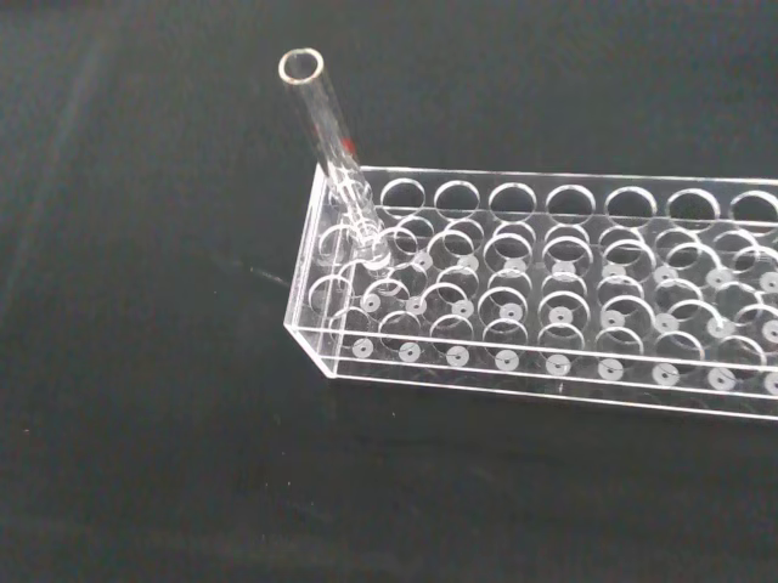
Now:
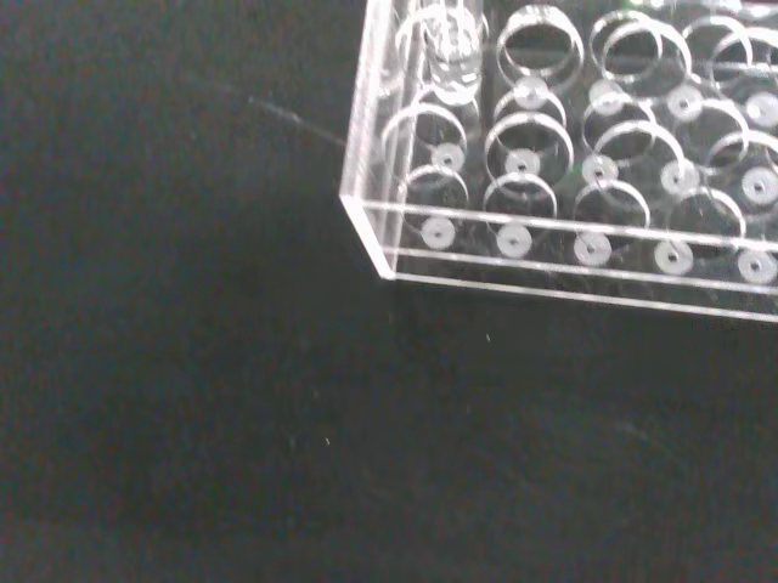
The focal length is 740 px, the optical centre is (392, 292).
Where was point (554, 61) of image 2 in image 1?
[437, 242]
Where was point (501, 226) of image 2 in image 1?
[401, 343]
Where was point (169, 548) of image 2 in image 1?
[185, 556]
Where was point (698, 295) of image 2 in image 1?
[520, 382]
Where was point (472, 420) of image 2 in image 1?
[382, 468]
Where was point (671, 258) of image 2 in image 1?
[506, 360]
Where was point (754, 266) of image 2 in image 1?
[557, 366]
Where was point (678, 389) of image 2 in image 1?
[511, 444]
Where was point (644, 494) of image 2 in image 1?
[488, 512]
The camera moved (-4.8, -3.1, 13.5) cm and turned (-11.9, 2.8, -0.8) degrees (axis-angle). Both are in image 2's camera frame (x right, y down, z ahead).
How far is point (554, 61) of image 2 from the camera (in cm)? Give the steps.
Match in image 1: (437, 242)
Lens distortion: small
With the camera's turn undone = (437, 242) rotated by (11.9, -2.8, 0.8) degrees = (403, 84)
Parallax in x = 403 − 554 = -151 px
Pixels from centre = 403 − 392 = 11 px
Depth = (focal length × move right − pixels from centre × move ahead) ÷ parallax = (740 × (-4.8) − 11 × 13.5) ÷ (-151) = (-3552 − 148.5) ÷ (-151) = -3700.5 ÷ (-151) = 24.5 cm
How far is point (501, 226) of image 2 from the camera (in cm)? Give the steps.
Match in image 1: (401, 343)
Lens distortion: small
With the camera's turn undone = (401, 343) rotated by (11.9, -2.8, 0.8) degrees = (365, 188)
Parallax in x = 365 − 501 = -136 px
Pixels from centre = 365 − 392 = -27 px
Depth = (focal length × move right − pixels from centre × move ahead) ÷ parallax = (740 × (-4.8) − (-27) × 13.5) ÷ (-136) = (-3552 − (-364.5)) ÷ (-136) = -3187.5 ÷ (-136) = 23.4 cm
